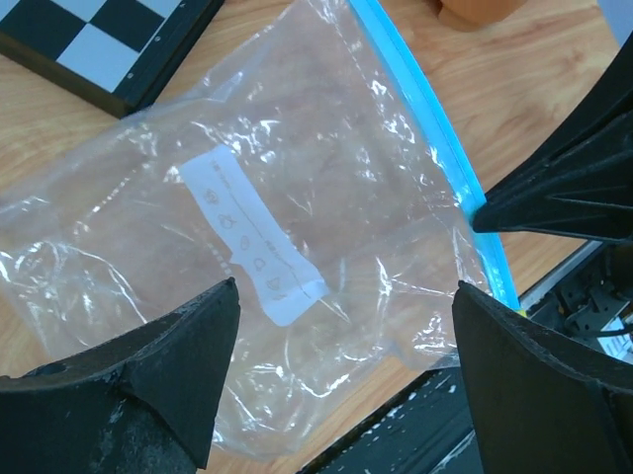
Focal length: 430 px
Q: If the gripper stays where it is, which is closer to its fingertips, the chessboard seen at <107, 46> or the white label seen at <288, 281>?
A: white label
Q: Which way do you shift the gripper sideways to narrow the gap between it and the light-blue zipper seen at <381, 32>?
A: right
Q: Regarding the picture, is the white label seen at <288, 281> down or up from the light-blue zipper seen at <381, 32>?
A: down
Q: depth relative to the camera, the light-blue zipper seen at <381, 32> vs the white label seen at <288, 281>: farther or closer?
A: closer
